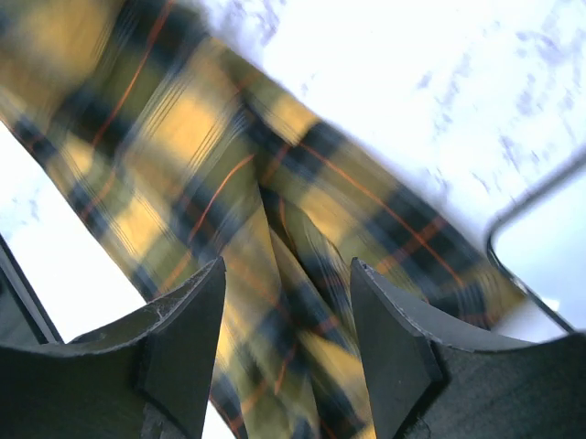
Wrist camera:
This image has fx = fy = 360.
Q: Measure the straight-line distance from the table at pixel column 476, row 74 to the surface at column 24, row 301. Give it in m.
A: 0.586
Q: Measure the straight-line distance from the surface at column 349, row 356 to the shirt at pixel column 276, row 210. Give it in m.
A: 0.132
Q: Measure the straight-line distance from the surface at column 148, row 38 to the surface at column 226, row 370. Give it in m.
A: 0.300
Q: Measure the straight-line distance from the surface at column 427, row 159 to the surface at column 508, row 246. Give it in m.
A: 0.093
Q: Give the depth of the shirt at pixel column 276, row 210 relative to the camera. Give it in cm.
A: 30.8
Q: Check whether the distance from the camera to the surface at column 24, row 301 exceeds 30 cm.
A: yes
